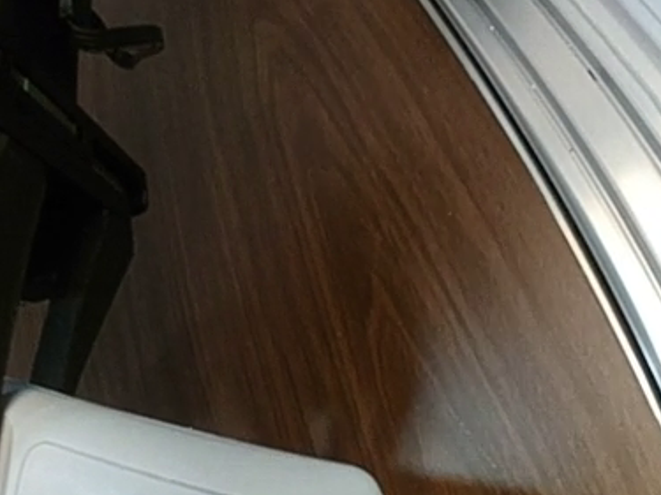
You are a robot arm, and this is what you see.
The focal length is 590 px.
Does the point at (404, 347) or the point at (22, 409) sit farther from the camera? Use a full sentence.
Answer: In terms of distance to the camera, between the point at (404, 347) and the point at (22, 409) the larger belongs to the point at (404, 347).
Not the pixel distance, the real one: how far is the point at (11, 23) from the point at (413, 374)? Roughly is fine. Use a full sentence.
Answer: Measured in 3D, the distance from the point at (11, 23) to the point at (413, 374) is 19cm.
Looking at this photo, would you say the point at (11, 23) is nearer to the camera than the point at (413, 374)?
Answer: Yes
Report the depth value at the point at (14, 476). Roughly is fine. Tell me briefly.
Answer: The point at (14, 476) lies at roughly 11cm from the camera.
